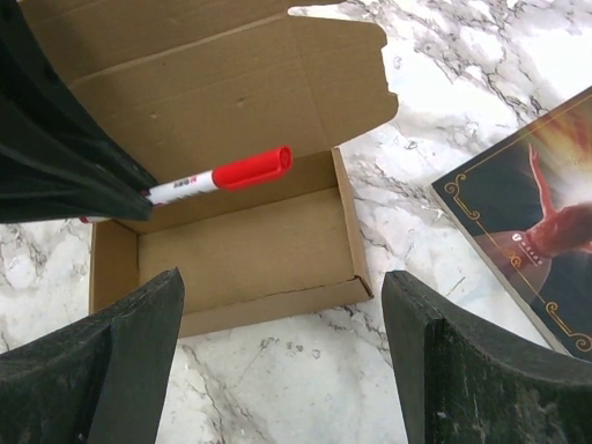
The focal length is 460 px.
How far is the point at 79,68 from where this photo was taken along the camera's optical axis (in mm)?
255

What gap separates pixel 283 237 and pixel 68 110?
0.566 ft

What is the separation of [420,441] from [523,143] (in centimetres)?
25.9

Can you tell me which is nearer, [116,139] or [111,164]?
[111,164]

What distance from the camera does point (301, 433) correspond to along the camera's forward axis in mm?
286

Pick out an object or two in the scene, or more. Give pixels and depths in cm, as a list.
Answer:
- paper box (256, 239): 34.3 cm
- dark book (567, 232): 27.6 cm

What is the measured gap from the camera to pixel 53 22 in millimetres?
233

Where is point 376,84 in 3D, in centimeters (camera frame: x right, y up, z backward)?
(4.6, 7.8, -25.8)

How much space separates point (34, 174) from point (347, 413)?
22.1cm

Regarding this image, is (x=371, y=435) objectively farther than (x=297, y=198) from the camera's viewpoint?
No

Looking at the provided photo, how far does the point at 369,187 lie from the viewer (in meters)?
0.335

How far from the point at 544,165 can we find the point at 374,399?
0.617 feet

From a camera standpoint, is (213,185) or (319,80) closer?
(213,185)

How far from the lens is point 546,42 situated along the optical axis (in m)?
0.341

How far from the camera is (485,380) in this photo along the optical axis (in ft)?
0.231

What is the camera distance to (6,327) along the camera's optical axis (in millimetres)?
376

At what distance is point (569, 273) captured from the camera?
0.266m

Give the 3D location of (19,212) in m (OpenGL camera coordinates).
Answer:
(-0.138, 0.005, -0.227)
